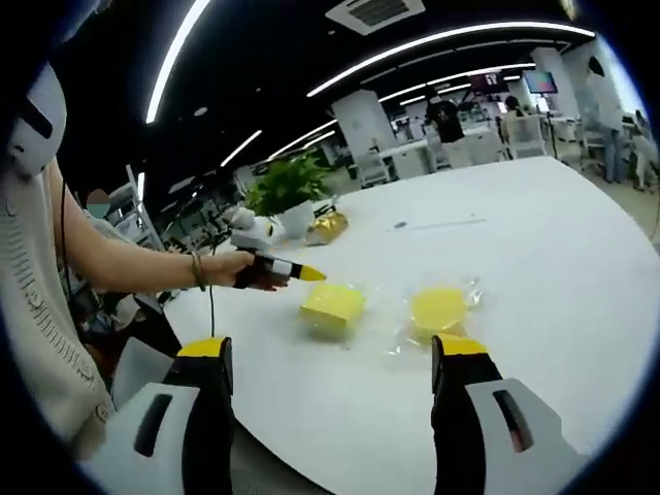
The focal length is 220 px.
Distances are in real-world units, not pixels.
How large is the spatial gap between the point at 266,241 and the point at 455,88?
613.5 centimetres

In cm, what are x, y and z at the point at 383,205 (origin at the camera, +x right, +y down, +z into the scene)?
(20.8, -15.6, 85.1)

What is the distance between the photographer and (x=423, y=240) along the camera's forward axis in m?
0.483

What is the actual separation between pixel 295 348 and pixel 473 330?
0.282 metres

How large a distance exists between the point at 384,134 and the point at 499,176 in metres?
4.855

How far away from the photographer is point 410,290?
1.169 feet

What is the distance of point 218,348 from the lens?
87 mm

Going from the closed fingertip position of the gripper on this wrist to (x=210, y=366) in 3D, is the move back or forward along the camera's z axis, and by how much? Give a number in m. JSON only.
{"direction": "back", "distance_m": 0.056}

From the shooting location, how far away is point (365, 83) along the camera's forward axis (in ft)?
14.464

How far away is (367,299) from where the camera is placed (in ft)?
1.264

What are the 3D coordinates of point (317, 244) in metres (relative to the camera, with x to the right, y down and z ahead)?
(-0.049, 0.001, 0.748)

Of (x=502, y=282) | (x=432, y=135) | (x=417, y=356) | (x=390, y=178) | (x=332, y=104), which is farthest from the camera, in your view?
(x=332, y=104)

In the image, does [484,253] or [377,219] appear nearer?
[484,253]

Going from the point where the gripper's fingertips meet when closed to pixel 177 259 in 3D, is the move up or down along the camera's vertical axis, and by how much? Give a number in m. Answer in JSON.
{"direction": "up", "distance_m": 0.029}

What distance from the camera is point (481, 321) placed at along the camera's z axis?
22.9 centimetres

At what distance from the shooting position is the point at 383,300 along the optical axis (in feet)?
1.195

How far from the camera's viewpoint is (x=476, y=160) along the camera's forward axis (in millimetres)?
2263

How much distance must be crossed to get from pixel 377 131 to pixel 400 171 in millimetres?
2395

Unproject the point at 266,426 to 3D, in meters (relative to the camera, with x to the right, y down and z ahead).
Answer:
(-0.087, 0.245, 0.207)

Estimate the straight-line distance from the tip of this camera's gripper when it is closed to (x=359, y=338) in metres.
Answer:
0.204

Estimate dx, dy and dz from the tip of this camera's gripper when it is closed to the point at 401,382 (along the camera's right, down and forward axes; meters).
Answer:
(0.073, 0.109, 0.085)

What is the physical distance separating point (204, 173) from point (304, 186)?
539.0 cm

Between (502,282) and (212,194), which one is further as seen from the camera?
(212,194)

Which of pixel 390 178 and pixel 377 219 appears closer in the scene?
pixel 377 219

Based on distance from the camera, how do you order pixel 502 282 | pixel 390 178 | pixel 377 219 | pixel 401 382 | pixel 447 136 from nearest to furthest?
pixel 401 382 < pixel 502 282 < pixel 377 219 < pixel 447 136 < pixel 390 178

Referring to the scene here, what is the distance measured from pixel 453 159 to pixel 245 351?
2.941 meters

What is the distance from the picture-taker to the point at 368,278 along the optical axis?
0.445 meters
